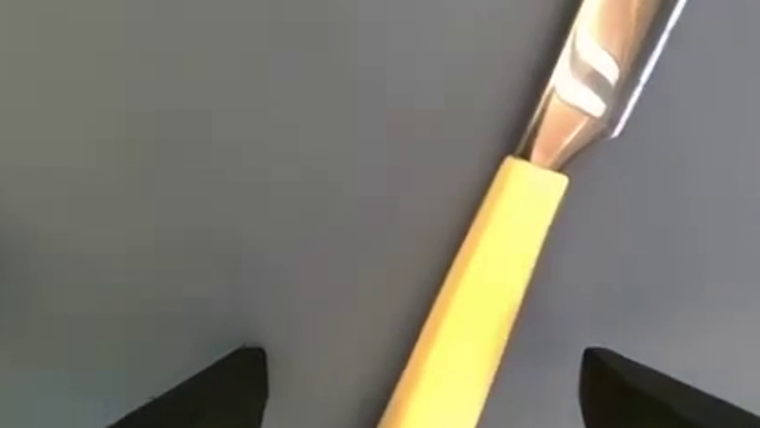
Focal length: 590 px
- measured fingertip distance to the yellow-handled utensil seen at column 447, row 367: 0.6 in
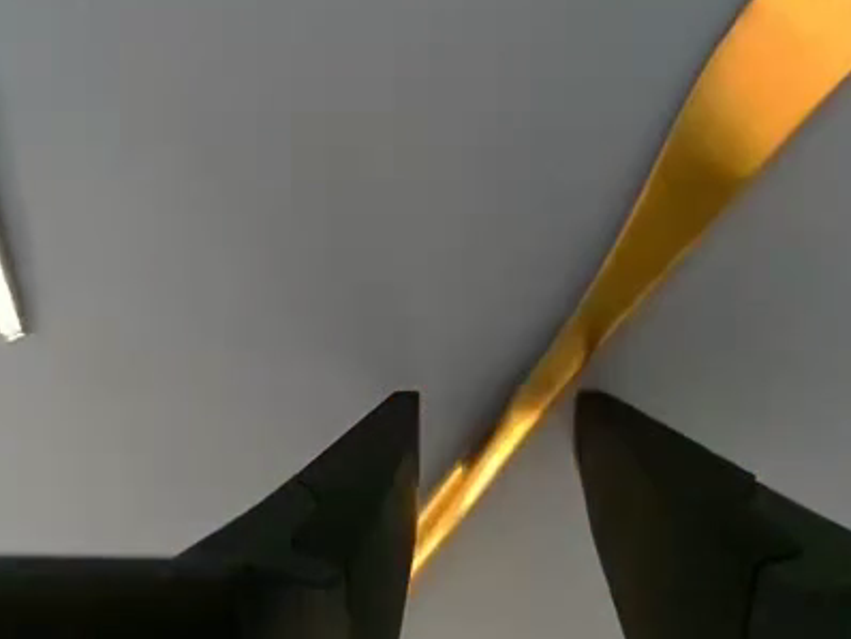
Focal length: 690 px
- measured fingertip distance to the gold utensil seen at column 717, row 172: 1.9 in
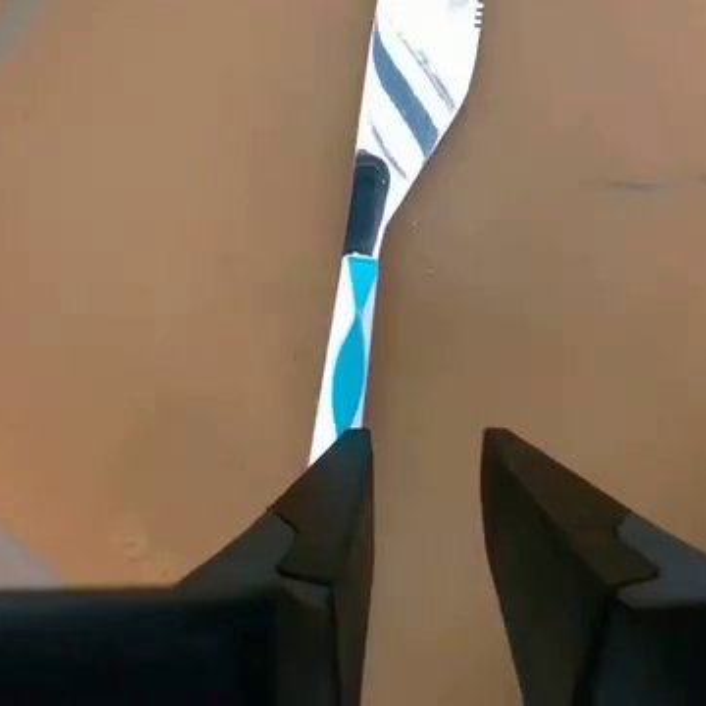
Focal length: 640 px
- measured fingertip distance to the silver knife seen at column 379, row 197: 1.9 in
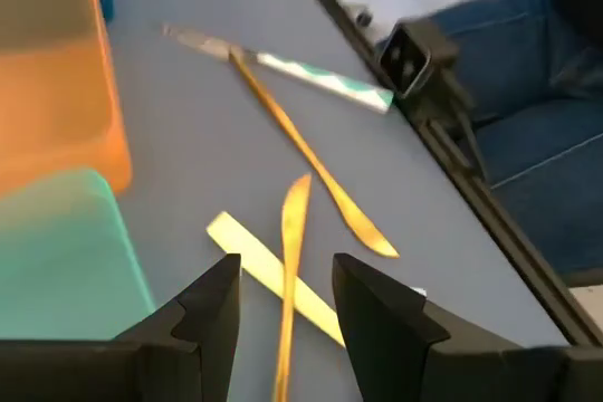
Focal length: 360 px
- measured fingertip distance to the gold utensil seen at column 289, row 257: 4.8 in
